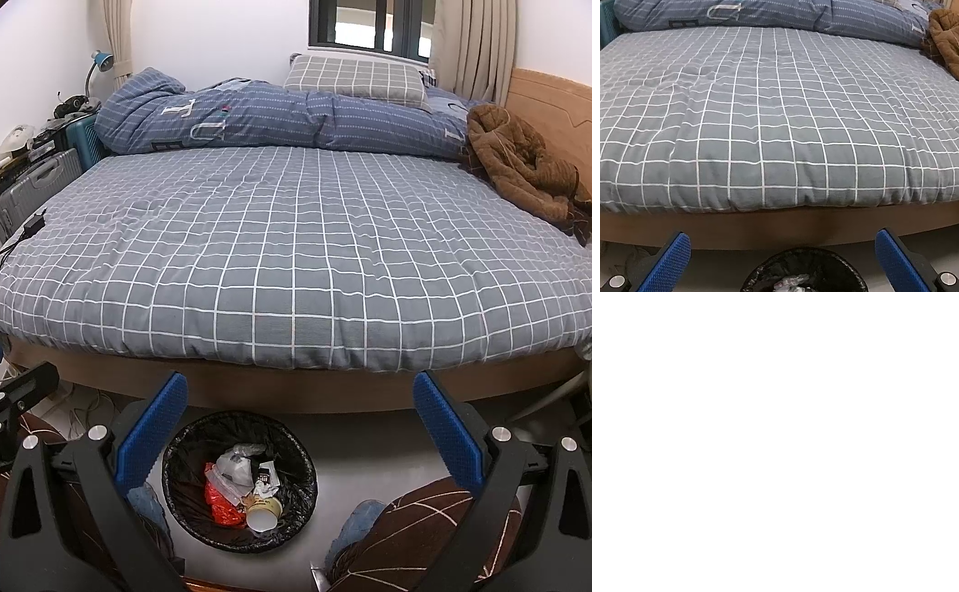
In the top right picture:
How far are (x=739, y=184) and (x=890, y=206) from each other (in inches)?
11.51

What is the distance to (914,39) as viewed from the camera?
99.2cm

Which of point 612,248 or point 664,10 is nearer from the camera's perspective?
point 612,248

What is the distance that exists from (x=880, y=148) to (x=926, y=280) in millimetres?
325

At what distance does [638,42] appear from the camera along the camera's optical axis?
0.80 m

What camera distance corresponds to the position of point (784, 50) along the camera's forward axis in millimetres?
709

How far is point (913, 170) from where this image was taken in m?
0.36

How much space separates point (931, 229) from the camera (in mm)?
531

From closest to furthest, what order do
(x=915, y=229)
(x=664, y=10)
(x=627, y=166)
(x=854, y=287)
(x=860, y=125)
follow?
1. (x=627, y=166)
2. (x=860, y=125)
3. (x=854, y=287)
4. (x=915, y=229)
5. (x=664, y=10)

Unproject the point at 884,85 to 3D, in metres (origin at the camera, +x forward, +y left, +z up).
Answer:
(0.570, -0.283, 0.170)

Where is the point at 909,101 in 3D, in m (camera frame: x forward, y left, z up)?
(0.532, -0.339, 0.126)

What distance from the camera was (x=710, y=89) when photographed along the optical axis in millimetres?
452

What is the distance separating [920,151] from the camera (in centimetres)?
38.1

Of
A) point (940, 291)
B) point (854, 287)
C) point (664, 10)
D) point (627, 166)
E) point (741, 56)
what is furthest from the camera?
point (664, 10)

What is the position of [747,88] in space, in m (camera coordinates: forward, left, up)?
(0.481, 0.067, 0.124)

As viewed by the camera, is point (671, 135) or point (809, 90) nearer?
point (671, 135)

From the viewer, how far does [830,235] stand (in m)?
0.46

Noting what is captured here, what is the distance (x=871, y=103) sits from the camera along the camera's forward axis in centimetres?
48.6

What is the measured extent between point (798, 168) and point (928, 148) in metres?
0.28

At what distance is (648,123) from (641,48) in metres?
0.59

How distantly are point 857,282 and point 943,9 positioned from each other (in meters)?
1.29

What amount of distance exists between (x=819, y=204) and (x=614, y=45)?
1.10 meters

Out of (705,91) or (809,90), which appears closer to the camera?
(705,91)
